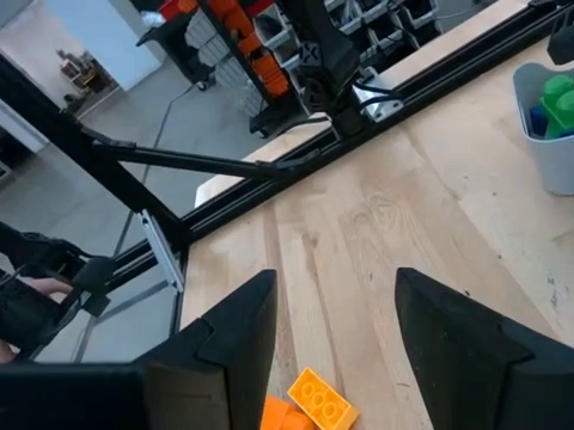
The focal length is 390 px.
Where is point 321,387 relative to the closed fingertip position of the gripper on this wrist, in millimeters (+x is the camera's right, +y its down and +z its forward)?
(19, 143, 251)

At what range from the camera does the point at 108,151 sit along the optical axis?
58.2cm

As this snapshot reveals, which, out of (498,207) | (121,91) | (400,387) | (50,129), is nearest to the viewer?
(400,387)

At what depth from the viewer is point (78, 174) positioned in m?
4.617

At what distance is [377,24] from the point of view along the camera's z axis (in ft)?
6.733

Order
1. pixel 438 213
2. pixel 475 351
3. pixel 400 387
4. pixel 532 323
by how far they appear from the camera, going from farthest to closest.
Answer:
pixel 438 213 → pixel 400 387 → pixel 532 323 → pixel 475 351

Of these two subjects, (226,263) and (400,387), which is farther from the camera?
(226,263)

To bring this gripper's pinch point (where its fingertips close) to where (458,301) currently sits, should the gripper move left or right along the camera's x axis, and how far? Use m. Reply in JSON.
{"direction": "right", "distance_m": 0.023}

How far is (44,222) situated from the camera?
4.082 metres

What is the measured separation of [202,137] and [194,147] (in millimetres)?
117

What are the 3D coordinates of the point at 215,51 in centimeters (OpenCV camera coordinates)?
(-46.9, -107.9, 255.6)

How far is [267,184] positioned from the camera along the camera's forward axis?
0.665 m

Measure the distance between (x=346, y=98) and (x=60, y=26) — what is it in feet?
18.621

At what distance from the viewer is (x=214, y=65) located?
8.686 feet

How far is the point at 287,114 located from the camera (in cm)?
278.8

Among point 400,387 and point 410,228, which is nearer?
point 400,387

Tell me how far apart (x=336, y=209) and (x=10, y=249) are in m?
0.573

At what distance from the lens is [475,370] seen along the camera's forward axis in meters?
0.064

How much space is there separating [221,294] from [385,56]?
6.479ft

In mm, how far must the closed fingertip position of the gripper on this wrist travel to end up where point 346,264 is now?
372

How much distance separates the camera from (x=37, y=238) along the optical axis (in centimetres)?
70.8

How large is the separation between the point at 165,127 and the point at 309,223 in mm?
4098

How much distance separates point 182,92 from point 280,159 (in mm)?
4566

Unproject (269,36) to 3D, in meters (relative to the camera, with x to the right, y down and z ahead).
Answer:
(-0.093, -0.973, 2.098)

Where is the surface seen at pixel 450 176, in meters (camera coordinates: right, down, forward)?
(0.203, -0.048, 0.473)

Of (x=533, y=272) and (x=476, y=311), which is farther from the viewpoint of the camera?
(x=533, y=272)

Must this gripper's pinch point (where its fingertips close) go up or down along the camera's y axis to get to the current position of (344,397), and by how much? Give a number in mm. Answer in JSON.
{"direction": "down", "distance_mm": 155}
